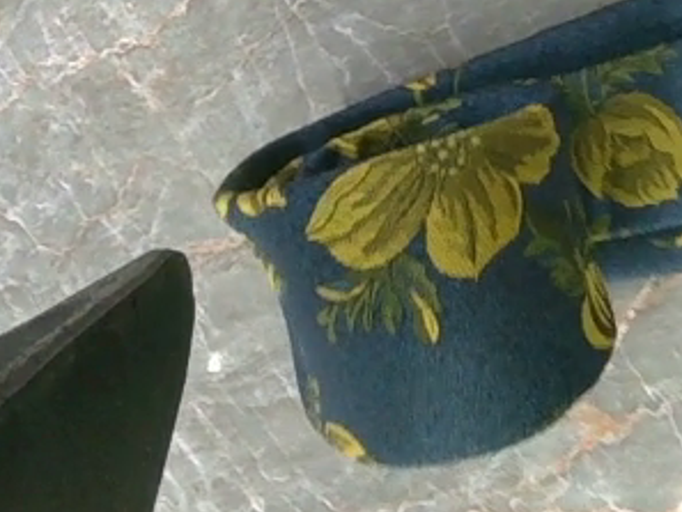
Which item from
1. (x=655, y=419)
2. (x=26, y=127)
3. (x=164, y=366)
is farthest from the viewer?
(x=26, y=127)

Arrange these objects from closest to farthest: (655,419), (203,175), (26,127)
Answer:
(655,419), (203,175), (26,127)

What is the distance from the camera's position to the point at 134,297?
129 mm

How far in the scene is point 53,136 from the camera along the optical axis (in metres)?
0.274

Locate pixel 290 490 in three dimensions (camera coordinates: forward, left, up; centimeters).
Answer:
(27.9, 1.2, -6.2)

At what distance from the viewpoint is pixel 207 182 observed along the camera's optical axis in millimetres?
251

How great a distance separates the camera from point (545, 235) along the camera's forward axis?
14.6cm

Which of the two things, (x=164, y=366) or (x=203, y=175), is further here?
(x=203, y=175)

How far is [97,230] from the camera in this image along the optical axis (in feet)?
0.917

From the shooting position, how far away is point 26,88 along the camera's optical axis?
27.3cm

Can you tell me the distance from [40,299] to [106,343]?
193 millimetres

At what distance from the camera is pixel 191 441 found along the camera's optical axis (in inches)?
11.54

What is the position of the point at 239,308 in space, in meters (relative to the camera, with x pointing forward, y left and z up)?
(0.262, 0.025, -0.013)

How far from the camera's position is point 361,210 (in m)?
0.141

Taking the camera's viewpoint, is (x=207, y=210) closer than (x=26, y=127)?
Yes

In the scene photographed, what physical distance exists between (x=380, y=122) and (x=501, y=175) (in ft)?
0.215

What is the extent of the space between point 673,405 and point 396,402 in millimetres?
84

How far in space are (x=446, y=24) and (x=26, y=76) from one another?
4.98 inches

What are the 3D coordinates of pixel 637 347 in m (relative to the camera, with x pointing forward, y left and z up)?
(0.204, -0.062, -0.019)

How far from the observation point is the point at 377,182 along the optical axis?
0.456 feet

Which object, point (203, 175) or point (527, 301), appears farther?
point (203, 175)

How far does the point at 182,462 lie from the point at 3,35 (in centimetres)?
12.8

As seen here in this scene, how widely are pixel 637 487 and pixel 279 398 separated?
0.314ft
